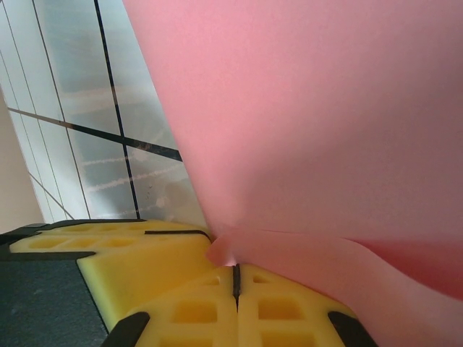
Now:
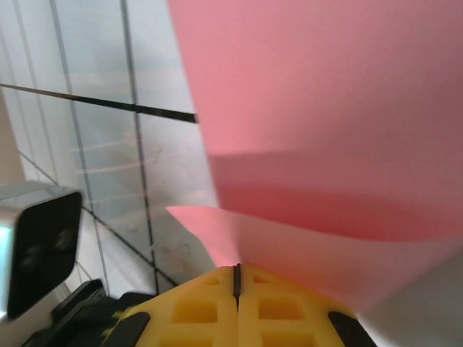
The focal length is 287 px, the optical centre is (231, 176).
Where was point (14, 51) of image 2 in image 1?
[15, 78]
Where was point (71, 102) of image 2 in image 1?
[67, 129]
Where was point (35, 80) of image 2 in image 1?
[35, 107]
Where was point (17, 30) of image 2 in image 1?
[16, 57]
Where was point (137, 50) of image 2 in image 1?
[119, 80]
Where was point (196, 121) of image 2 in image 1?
[181, 156]
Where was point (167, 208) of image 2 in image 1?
hidden
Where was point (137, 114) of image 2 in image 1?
[125, 145]
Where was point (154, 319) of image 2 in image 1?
on the gripper
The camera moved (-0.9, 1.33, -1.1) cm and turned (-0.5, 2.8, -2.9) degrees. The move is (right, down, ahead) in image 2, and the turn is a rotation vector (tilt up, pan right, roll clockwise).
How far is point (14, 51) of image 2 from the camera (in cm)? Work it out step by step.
Same point in image 1: (15, 78)
Lens distortion: small
Corrected for the turn = (15, 78) rotated by (0.5, -2.8, 2.9) degrees = (-3, 60)
Parallax in x = -3 − 14 = -17 px
Pixels from centre = -3 − 231 = -234 px
Depth = (focal length × move right − pixels from centre × move ahead) / parallax = (287 × (-0.9) − (-234) × (-1.1)) / (-17) = (-258.3 − 257.4) / (-17) = -515.7 / (-17) = 30.3 cm
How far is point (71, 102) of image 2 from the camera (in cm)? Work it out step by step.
Same point in image 1: (67, 129)
Lens distortion: small
Corrected for the turn = (67, 129) rotated by (0.5, -2.8, 2.9) degrees = (50, 116)
Parallax in x = 50 − 71 = -21 px
Pixels from centre = 50 − 231 = -181 px
Depth = (focal length × move right − pixels from centre × move ahead) / parallax = (287 × (-0.9) − (-181) × (-1.1)) / (-21) = (-258.3 − 199.1) / (-21) = -457.4 / (-21) = 21.8 cm
